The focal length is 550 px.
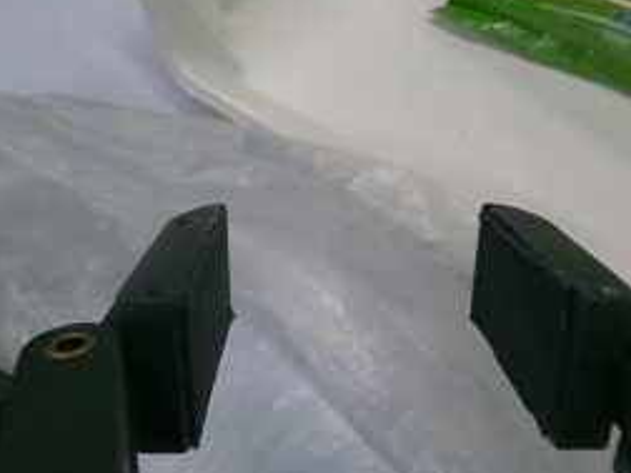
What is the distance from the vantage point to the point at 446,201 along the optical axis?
7.49 inches

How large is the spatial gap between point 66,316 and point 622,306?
0.197 m

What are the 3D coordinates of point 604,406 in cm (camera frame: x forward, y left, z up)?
(7.5, -4.0, -2.4)

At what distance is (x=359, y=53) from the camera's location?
0.233 meters

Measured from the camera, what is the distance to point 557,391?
0.077 meters

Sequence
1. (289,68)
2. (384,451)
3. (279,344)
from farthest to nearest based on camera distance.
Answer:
(289,68), (279,344), (384,451)

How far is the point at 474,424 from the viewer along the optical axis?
0.157 m

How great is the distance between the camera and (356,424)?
0.548 feet

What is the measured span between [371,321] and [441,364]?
0.084ft

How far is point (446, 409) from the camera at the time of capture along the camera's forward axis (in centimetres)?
16.1

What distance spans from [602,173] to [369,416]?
0.367 feet

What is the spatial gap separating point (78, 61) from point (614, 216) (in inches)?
10.09

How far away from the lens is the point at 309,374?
0.583 feet

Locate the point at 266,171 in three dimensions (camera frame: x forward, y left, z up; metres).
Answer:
(0.210, 0.019, 0.025)

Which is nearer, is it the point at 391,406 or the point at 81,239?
the point at 391,406

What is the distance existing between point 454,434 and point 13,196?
0.177 m

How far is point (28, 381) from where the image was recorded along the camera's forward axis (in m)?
0.063

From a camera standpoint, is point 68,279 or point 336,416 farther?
point 68,279

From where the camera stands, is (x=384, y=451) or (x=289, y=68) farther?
(x=289, y=68)

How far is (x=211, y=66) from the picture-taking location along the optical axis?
0.750ft

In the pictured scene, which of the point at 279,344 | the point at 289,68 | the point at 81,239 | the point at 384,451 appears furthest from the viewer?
the point at 289,68

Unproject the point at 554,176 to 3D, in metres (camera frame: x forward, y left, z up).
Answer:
(0.186, -0.082, 0.021)
